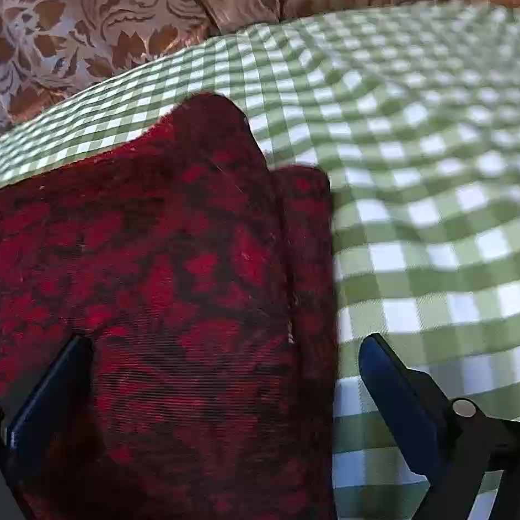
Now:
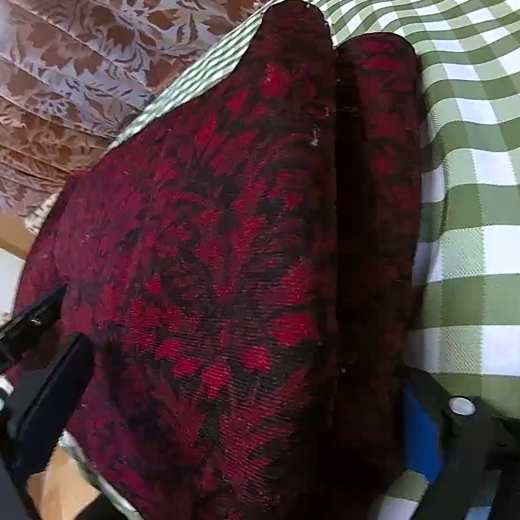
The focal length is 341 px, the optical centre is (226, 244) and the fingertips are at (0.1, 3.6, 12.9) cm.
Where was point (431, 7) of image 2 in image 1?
[343, 125]
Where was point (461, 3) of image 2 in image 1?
[374, 130]
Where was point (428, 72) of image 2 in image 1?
[343, 211]
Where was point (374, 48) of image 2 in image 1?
[302, 187]
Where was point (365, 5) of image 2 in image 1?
[274, 106]
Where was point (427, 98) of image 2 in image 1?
[337, 240]
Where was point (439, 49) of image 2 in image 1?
[351, 180]
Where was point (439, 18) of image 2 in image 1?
[350, 141]
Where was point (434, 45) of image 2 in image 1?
[346, 175]
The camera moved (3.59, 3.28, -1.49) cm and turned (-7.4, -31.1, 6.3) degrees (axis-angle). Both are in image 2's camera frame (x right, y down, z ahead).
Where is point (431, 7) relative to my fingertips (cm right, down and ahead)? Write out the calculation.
Match in image 1: (343, 125)
Lens distortion: too large to triangulate
Depth by eye ≈ 14.9 cm
Right of the camera ≈ 13.2 cm
Down from the camera ≈ -15.2 cm
Offset = (right, down, depth) − fingertips = (13.2, -15.2, 14.9) − (0.1, 3.6, 12.9) = (13.1, -18.8, 2.0) cm
Between the fingers? no
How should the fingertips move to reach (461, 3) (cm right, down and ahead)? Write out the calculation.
Match in image 1: (374, 130)
Lens distortion: too large to triangulate
Depth by eye ≈ 12.9 cm
Right of the camera ≈ 14.2 cm
Down from the camera ≈ -14.6 cm
Offset = (right, down, depth) − fingertips = (14.2, -14.6, 12.9) − (0.1, 3.6, 12.9) = (14.1, -18.2, 0.0) cm
Between the fingers? no
